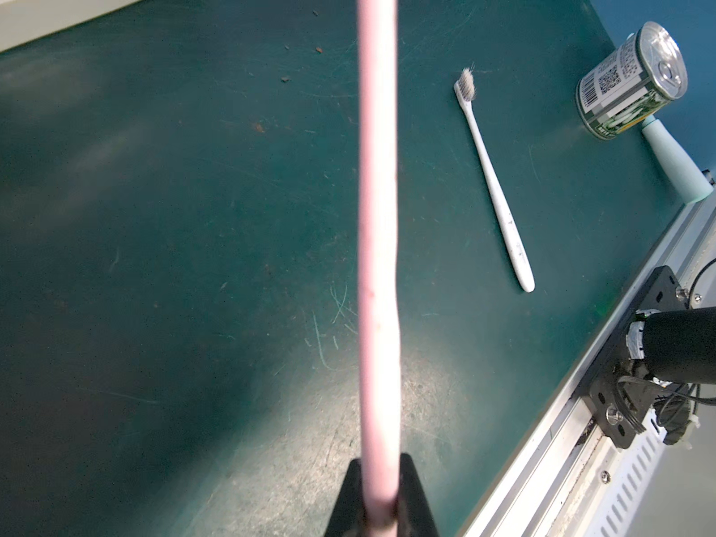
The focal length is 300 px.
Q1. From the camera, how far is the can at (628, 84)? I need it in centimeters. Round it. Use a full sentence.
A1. The distance from the camera to the can at (628, 84) is 29 cm.

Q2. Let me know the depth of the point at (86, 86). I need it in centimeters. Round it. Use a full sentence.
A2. Relative to the camera, the point at (86, 86) sits at a depth of 18 cm.

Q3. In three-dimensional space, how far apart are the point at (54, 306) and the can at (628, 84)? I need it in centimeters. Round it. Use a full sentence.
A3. Going straight from the point at (54, 306) to the can at (628, 84) covers 47 cm.

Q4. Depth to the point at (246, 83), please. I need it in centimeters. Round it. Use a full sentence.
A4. From the lens, the point at (246, 83) is about 21 cm away.

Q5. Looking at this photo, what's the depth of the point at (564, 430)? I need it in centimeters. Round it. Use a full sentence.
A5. The point at (564, 430) sits 23 cm from the camera.

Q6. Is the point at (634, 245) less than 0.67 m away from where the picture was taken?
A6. Yes

